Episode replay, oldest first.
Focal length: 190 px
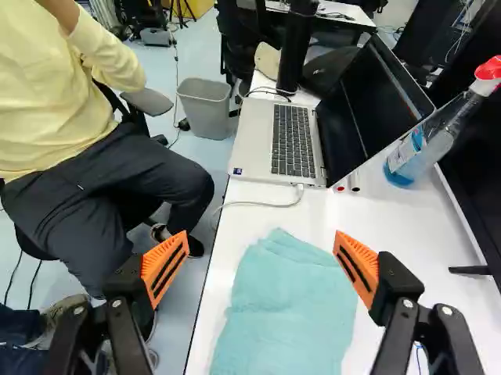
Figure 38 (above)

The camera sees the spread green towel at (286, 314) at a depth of 26.1 centimetres.
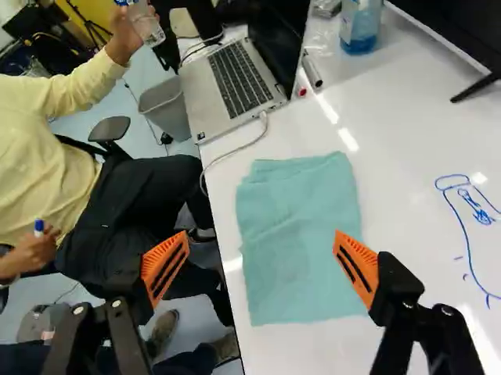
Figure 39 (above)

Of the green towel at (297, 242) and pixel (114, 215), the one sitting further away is pixel (114, 215).
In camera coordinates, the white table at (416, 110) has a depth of 31.1 centimetres.
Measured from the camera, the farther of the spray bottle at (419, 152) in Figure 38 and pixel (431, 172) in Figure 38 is pixel (431, 172) in Figure 38.
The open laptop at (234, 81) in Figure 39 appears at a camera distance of 45.2 centimetres.
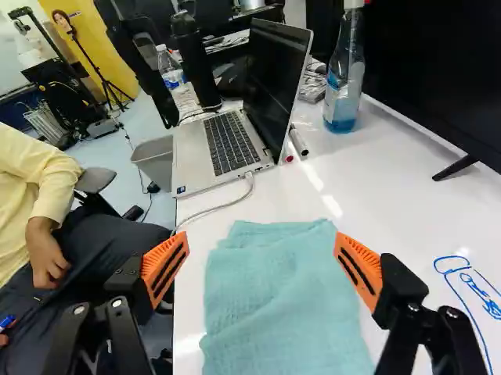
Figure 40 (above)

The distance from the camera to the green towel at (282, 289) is 21.8 centimetres.
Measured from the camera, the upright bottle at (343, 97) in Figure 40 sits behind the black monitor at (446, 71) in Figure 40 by 11.6 centimetres.
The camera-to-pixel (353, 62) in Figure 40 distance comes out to 35.3 centimetres.
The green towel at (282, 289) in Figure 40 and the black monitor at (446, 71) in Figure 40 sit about 39.2 centimetres from each other.
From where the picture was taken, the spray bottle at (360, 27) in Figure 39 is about 35.1 centimetres away.
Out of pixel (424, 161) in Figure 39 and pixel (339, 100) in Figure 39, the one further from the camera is pixel (339, 100) in Figure 39.
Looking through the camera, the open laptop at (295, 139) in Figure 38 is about 48.9 centimetres away.
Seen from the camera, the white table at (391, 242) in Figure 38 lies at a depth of 37.0 centimetres.
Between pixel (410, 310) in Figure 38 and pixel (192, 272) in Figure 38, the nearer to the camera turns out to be pixel (410, 310) in Figure 38.
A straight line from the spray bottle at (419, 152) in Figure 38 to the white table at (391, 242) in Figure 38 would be 19.3 centimetres long.
